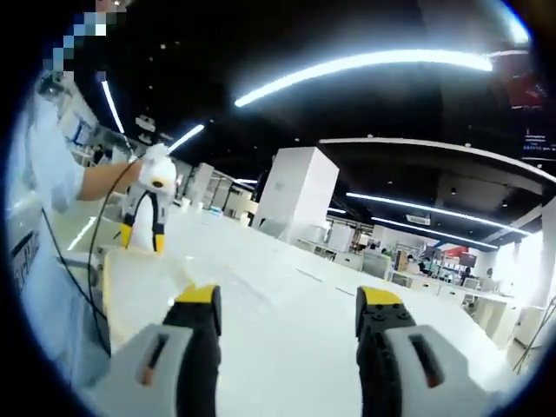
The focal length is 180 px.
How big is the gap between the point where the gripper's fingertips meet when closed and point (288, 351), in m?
0.122

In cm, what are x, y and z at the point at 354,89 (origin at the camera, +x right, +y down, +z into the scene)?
(92.9, -169.7, 204.9)

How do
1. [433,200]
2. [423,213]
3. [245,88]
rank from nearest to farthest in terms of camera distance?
[245,88] < [433,200] < [423,213]

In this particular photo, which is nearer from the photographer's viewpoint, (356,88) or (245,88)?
(356,88)

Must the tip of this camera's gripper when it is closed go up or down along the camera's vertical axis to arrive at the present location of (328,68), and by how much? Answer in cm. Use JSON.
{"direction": "up", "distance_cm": 160.7}

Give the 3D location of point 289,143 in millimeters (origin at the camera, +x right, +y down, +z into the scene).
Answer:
(18, -1520, 3995)

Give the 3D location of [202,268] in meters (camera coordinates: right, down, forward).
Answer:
(-0.183, 0.123, 0.344)

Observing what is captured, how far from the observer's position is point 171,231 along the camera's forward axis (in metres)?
0.508

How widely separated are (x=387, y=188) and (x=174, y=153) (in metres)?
7.320

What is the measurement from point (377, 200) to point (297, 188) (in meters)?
2.610

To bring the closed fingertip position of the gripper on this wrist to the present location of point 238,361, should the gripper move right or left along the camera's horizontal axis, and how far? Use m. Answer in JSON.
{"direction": "left", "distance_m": 0.061}

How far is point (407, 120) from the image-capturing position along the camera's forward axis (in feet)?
6.893

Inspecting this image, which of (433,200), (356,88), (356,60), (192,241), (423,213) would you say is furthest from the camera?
(423,213)

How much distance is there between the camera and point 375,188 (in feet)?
14.747

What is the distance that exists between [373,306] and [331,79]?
9.019 ft

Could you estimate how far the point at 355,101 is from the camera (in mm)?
2244

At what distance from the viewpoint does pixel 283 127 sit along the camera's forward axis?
349.1 cm

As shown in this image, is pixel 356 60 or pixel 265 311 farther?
pixel 356 60

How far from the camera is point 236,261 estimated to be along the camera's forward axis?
1.652 feet

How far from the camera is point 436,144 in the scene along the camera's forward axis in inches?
75.51

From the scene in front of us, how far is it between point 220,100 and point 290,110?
4.942 feet

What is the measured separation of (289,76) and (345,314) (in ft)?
7.955

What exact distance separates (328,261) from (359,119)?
250.5 cm

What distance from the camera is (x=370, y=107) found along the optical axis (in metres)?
2.241

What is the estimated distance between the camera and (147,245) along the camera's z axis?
30.5 cm

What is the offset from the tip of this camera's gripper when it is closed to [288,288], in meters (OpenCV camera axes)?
(-0.012, 0.135, 0.286)

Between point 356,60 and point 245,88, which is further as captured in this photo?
point 245,88
